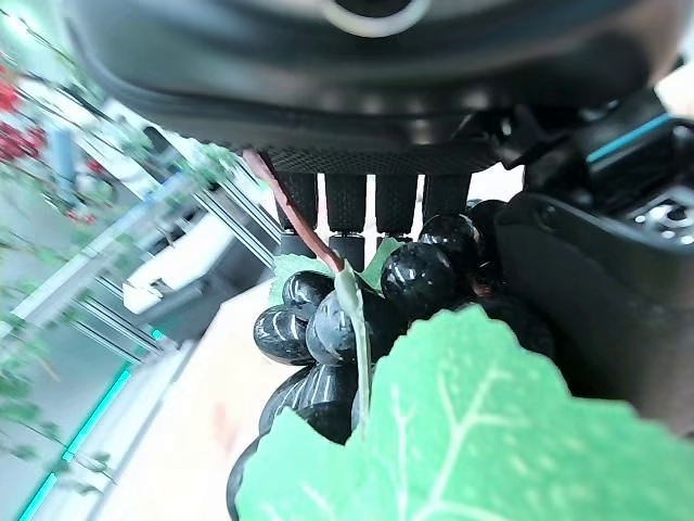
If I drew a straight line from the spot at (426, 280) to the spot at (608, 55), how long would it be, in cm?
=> 5.2 cm
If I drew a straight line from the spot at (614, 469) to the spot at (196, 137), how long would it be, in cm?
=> 8.2 cm
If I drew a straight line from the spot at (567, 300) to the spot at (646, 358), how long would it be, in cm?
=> 1.5 cm
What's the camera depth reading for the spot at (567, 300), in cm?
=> 6.3 cm
